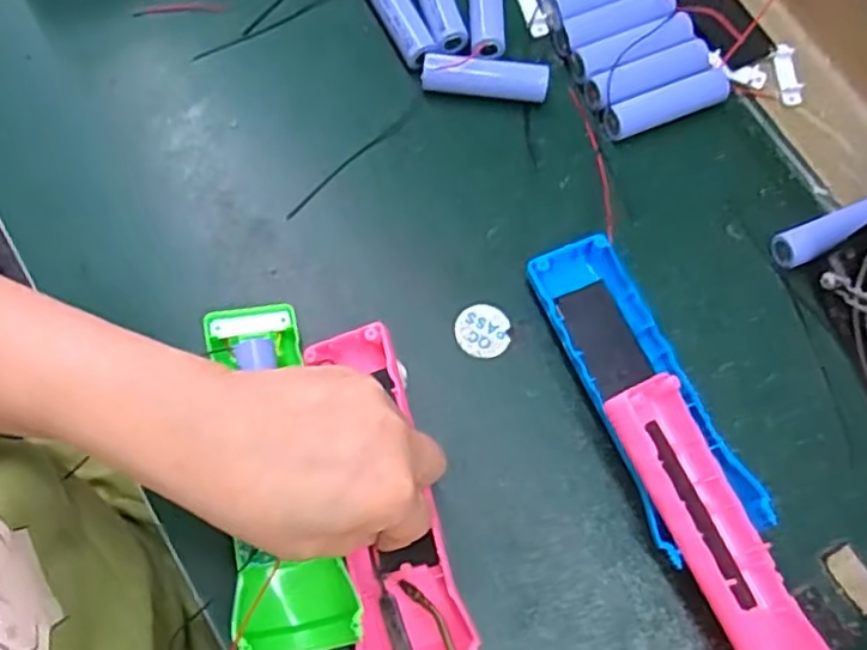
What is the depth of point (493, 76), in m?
0.381
